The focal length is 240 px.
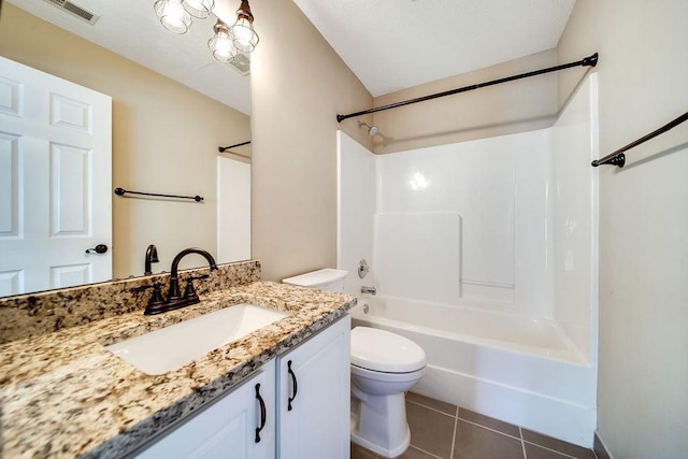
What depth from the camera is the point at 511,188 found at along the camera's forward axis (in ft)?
6.68

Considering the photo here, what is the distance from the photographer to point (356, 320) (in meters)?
1.79

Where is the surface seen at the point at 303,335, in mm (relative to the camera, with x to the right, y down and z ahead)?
(-118, 313, 714)

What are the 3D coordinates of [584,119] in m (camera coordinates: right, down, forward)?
(1.36, -0.62, 1.38)

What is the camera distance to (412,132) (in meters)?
2.44

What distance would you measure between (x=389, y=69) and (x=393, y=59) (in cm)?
12

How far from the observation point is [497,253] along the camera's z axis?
81.5 inches

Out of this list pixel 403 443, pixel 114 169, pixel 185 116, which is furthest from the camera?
pixel 403 443

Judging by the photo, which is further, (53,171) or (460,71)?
(460,71)

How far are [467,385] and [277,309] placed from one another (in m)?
1.36

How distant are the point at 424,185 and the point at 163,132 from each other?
2068 mm

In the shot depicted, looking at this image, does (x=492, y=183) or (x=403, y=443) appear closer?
(x=403, y=443)

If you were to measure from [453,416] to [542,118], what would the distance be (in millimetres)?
2279

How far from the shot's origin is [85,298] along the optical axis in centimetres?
72

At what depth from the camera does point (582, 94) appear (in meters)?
1.41

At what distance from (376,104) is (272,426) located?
275 centimetres

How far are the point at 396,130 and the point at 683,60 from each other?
190 cm

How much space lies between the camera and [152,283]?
2.82 feet

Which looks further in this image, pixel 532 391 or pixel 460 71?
pixel 460 71

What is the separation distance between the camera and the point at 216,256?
1099 mm

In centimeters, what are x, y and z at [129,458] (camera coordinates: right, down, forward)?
(-33, 35, 37)

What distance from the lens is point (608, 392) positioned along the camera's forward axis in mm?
1137

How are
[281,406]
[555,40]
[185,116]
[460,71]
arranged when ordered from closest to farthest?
1. [281,406]
2. [185,116]
3. [555,40]
4. [460,71]
